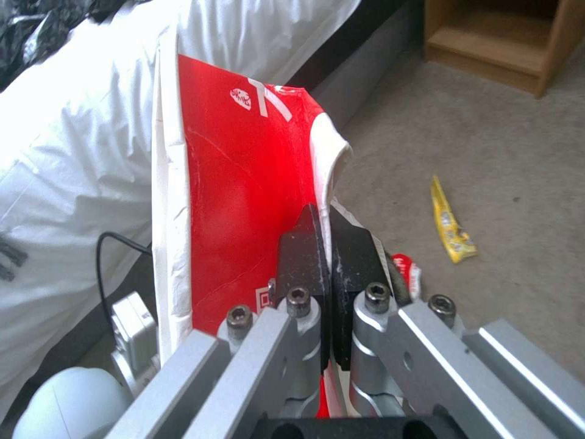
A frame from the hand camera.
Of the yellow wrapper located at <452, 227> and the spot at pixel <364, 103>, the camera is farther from the spot at pixel <364, 103>.
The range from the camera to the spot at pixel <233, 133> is 0.159 m.
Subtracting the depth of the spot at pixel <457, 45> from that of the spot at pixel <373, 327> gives -0.929 m.
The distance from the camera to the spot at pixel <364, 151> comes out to 1.035 m.
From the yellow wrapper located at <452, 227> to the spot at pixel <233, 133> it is 0.746 m.
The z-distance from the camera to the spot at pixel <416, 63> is 1.135 m.
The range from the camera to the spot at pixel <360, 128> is 1.092 m.
